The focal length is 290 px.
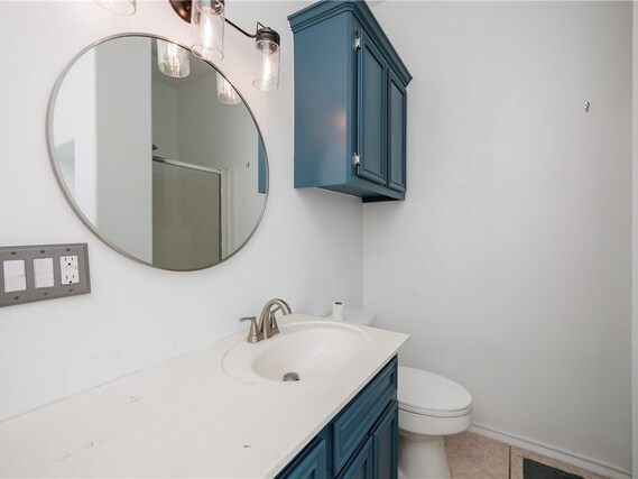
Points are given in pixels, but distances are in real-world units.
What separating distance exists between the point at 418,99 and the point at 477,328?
155 centimetres

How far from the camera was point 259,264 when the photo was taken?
128 centimetres

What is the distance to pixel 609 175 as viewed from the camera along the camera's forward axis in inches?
56.0

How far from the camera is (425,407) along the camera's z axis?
51.3 inches

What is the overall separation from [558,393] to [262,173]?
6.48 feet

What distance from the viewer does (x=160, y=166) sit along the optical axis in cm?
90

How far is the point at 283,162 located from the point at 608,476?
2301 millimetres

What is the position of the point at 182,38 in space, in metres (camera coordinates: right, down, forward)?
(-0.46, -0.67, 0.97)

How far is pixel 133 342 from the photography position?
0.84 metres

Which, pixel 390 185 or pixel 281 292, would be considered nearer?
pixel 281 292

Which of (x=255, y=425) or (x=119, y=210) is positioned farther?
(x=119, y=210)

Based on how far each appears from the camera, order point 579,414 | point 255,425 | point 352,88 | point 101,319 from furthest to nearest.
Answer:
point 579,414 → point 352,88 → point 101,319 → point 255,425

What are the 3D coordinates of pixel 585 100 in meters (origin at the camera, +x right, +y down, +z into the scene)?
(1.39, -0.73, 1.47)

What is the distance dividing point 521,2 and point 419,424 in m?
2.32

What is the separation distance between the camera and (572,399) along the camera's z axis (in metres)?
1.54

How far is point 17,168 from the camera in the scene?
25.1 inches

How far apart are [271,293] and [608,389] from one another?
5.87 ft

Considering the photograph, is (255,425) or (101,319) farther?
(101,319)

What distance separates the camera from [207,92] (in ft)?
3.47

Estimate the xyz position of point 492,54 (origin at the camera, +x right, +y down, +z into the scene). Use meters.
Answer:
(1.04, -1.11, 1.69)

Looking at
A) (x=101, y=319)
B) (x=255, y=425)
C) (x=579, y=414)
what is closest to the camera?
(x=255, y=425)

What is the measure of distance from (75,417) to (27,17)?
902mm

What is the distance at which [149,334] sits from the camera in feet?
2.90
